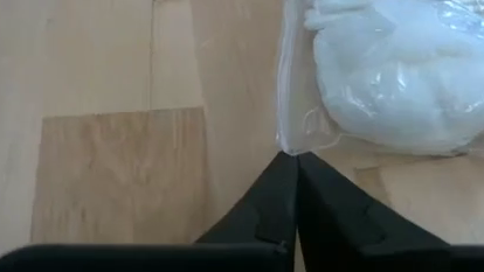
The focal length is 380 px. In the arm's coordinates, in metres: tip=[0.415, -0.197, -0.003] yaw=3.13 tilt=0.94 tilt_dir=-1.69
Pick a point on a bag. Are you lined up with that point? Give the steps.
Bag: at (417, 62)
Going straight down, the gripper lands at: (297, 174)
Gap right in the image ~ 0.034 m
Gap up in the image ~ 0.029 m
Image right, in the arm's axes = (cos(yaw), sin(yaw)) = (cos(3.13), sin(3.13)) = (-1.000, 0.012)
Image up, in the arm's axes = (-sin(yaw), cos(yaw)) = (-0.012, -1.000)
Move = gap right * image right + gap up * image up = 0.034 * (-1.000, 0.012) + 0.029 * (-0.012, -1.000) = (-0.034, -0.029) m
Target = tip + move = (0.415, -0.197) + (-0.034, -0.029) = (0.381, -0.226) m
Distance to move = sqrt((-0.034)**2 + (-0.029)**2) = 0.045 m
Lined up (within 0.02 m)? 0.045 >= 0.02, so no
